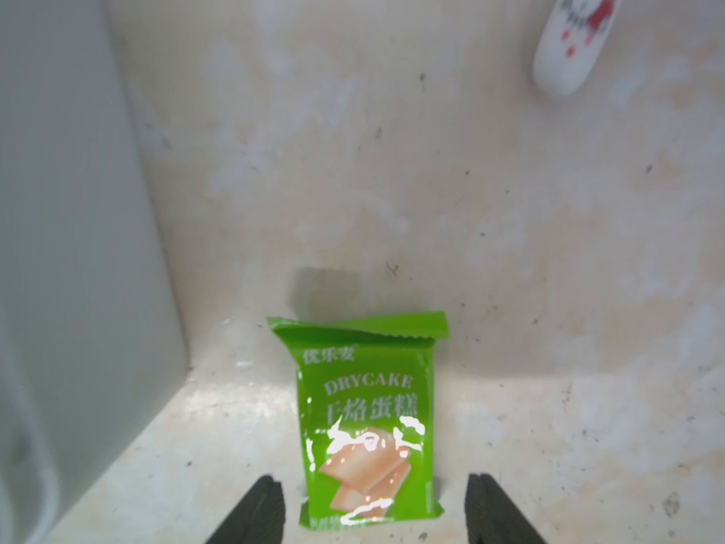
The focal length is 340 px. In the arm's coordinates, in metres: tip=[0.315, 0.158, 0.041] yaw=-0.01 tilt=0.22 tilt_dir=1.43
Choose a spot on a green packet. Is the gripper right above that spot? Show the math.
Green packet: at (365, 374)
Going straight down, the gripper lands at: (378, 442)
Gap right in the image ≈ -0.004 m
Gap up in the image ≈ 0.021 m
Image right, in the arm's axes = (cos(yaw), sin(yaw)) = (cos(-0.01), sin(-0.01)) = (1.000, -0.010)
Image up, in the arm's axes = (-sin(yaw), cos(yaw)) = (0.010, 1.000)
Move = gap right × image right + gap up × image up = -0.004 × (1.000, -0.010) + 0.021 × (0.010, 1.000) = (-0.004, 0.021) m
Target = tip + move = (0.315, 0.158) + (-0.004, 0.021) = (0.311, 0.179) m
Distance to move = √((-0.004)² + 0.021²) = 0.021 m
Lined up (within 0.02 m)? 0.021 ≥ 0.02, so no
